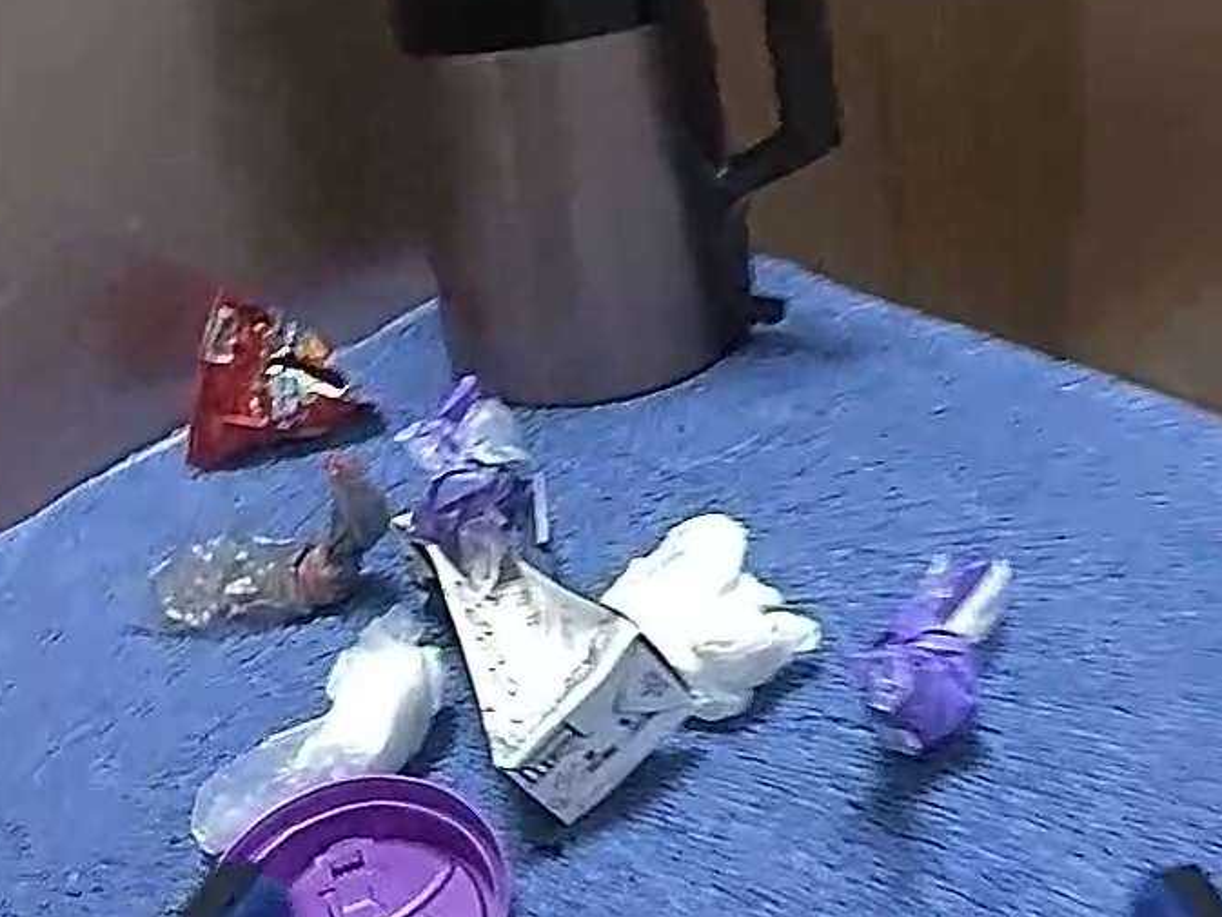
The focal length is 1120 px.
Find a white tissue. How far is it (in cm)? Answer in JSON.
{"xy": [709, 616], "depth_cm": 32.2}
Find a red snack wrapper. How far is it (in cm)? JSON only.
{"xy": [255, 378], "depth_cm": 47.5}
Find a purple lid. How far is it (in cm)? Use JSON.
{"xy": [382, 916], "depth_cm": 27.9}
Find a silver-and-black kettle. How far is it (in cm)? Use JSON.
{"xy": [581, 142], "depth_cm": 43.2}
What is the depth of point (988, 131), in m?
0.953
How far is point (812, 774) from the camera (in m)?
0.309
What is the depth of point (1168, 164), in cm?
98.6
